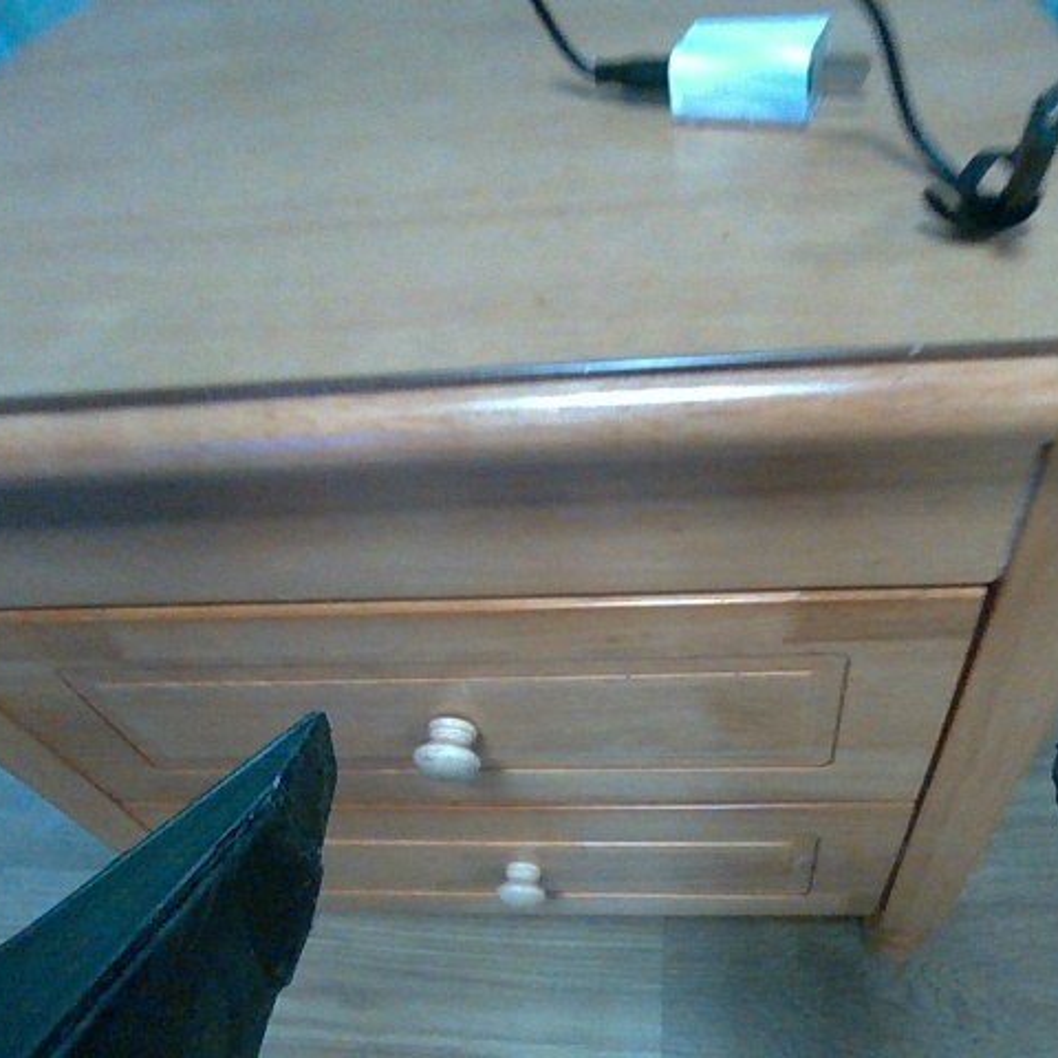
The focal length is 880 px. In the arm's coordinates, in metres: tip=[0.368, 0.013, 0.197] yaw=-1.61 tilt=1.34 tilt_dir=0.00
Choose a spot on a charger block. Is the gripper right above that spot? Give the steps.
Charger block: at (750, 67)
Spot straight below the gripper: (694, 865)
Gap right in the picture ≈ 0.036 m
Gap up in the picture ≈ 0.252 m
Picture right, in the arm's axes = (cos(yaw), sin(yaw)) = (cos(-1.61), sin(-1.61)) = (-0.039, -0.999)
Picture up, in the arm's axes = (-sin(yaw), cos(yaw)) = (0.999, -0.039)
Move = gap right × picture right + gap up × picture up = 0.036 × (-0.039, -0.999) + 0.252 × (0.999, -0.039) = (0.250, -0.046) m
Goal = tip + move = (0.368, 0.013) + (0.250, -0.046) = (0.618, -0.033) m
Distance to move = √(0.250² + (-0.046)²) = 0.254 m
Lined up (within 0.02 m)? 0.254 ≥ 0.02, so no
